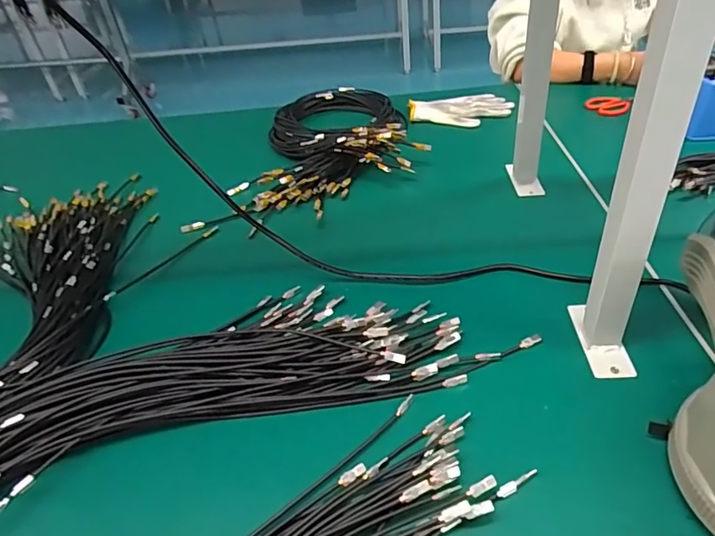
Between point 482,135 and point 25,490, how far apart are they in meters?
0.78

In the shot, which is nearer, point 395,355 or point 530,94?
point 395,355

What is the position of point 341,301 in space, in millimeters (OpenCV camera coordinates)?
(-17, 39, 583)

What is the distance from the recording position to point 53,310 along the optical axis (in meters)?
0.61

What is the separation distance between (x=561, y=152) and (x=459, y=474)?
60.3 cm

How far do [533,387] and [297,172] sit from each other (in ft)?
1.70

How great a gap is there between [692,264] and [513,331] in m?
0.18

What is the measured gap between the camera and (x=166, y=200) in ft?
2.77

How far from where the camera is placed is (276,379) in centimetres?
49.2

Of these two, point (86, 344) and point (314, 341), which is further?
point (86, 344)

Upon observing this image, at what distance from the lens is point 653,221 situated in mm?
385

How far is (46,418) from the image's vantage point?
1.571 feet

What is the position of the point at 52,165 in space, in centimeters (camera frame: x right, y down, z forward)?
(-70.1, -23.8, 123.6)

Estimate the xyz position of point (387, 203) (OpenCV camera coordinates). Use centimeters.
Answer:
(4.6, -9.5, 74.6)

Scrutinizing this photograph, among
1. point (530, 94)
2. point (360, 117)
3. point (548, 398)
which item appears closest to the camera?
point (548, 398)

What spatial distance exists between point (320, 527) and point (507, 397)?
7.58 inches

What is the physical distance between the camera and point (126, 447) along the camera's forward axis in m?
0.47

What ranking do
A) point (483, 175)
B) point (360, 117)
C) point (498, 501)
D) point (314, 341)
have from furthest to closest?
point (360, 117)
point (483, 175)
point (314, 341)
point (498, 501)

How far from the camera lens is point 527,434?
41.5 cm

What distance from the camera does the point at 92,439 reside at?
465 millimetres

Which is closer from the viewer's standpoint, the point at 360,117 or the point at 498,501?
the point at 498,501

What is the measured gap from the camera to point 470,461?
1.298ft

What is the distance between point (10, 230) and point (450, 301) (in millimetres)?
660
